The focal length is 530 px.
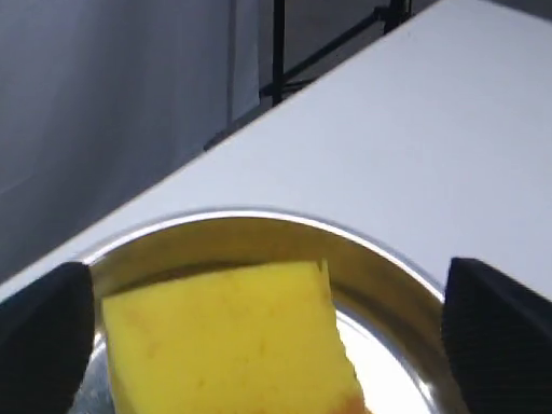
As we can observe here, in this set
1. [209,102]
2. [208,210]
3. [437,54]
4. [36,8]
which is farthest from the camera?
[209,102]

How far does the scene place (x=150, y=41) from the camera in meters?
0.969

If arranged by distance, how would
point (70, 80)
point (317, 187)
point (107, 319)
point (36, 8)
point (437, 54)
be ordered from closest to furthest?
point (107, 319) < point (317, 187) < point (437, 54) < point (36, 8) < point (70, 80)

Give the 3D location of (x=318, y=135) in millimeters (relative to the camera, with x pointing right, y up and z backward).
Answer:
(35, 60, -438)

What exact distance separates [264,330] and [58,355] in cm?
13.2

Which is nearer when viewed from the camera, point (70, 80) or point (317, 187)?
point (317, 187)

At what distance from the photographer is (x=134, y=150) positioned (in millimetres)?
1054

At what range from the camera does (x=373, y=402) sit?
0.272 meters

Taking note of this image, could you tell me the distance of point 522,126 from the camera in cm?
46.0

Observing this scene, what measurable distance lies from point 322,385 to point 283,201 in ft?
0.602

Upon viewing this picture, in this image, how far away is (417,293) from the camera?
28.6 cm

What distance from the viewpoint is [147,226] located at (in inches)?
11.47

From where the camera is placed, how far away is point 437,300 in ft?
0.911

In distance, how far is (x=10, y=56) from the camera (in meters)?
0.768

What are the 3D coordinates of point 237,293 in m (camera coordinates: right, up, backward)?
(-0.017, -0.038, -0.237)

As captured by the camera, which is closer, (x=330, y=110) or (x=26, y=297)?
(x=26, y=297)

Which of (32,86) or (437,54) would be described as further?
(32,86)

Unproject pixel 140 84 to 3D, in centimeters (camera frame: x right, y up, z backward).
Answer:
(-25.7, 23.2, -99.3)

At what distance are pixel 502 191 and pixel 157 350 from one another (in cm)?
29.2

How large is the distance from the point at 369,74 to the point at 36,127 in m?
0.590

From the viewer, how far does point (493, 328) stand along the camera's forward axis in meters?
0.100

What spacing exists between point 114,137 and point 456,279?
37.76 inches

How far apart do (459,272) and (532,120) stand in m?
0.410
